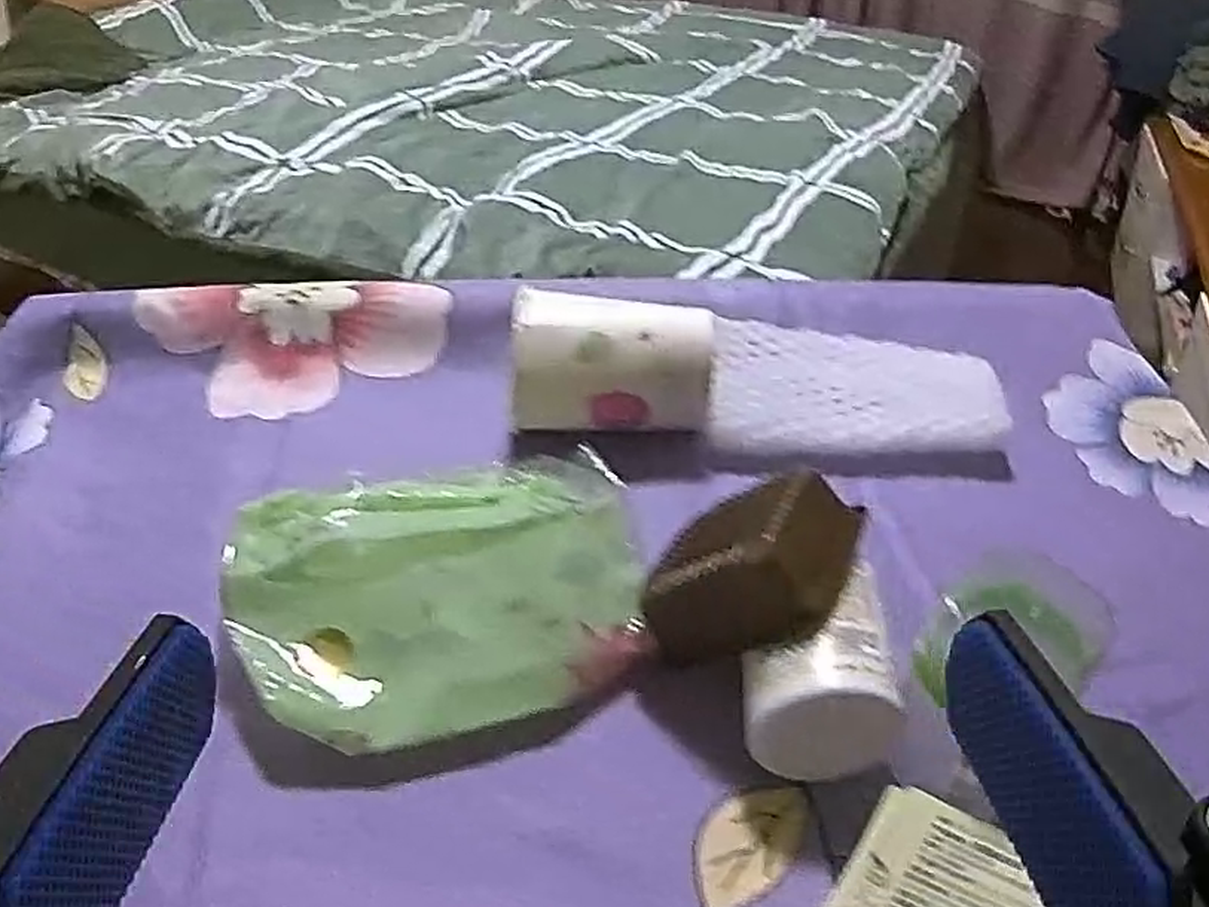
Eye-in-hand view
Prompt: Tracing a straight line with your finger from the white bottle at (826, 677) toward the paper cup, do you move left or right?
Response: left

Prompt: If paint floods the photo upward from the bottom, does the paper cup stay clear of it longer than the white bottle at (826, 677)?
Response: yes

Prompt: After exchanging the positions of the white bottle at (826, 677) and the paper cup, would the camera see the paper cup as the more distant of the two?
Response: no

